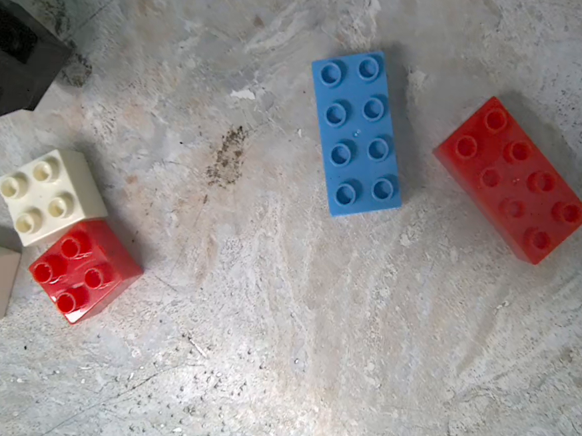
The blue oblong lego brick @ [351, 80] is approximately 1.2 inches in width.
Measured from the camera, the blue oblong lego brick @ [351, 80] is 7.6 inches away.
